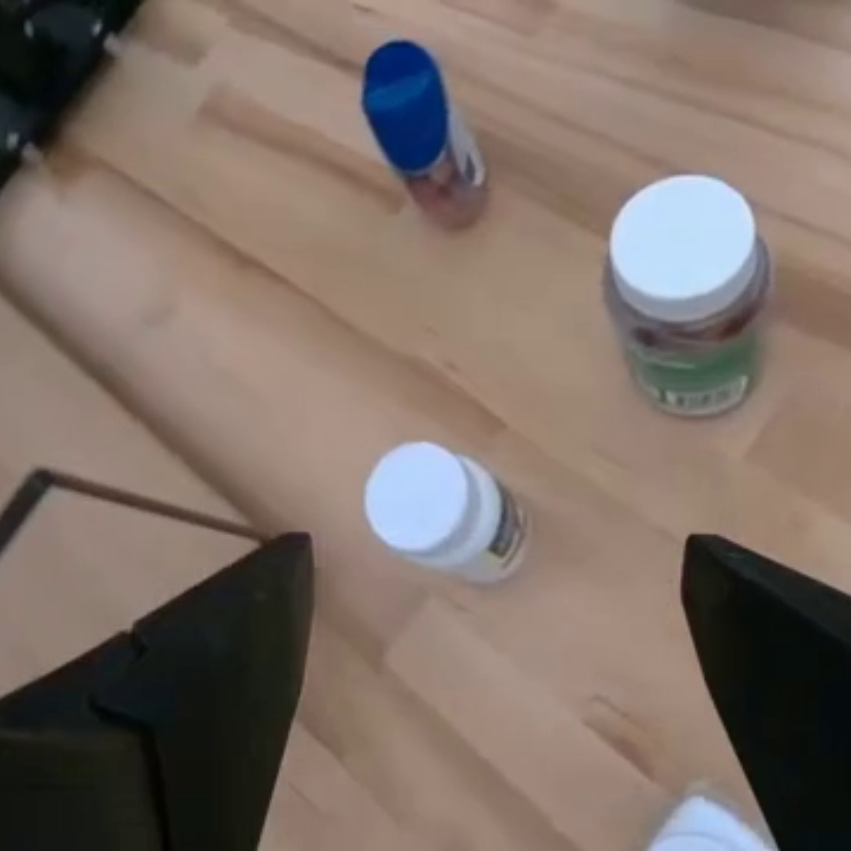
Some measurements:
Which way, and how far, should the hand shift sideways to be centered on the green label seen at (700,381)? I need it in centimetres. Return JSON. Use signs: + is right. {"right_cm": 9.9}
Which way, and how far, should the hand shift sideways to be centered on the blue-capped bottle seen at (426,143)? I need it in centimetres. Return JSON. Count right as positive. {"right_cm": -1.4}
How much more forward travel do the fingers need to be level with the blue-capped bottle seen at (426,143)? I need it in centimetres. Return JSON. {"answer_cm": 30.6}
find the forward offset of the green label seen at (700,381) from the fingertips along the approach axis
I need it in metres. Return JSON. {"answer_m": 0.207}
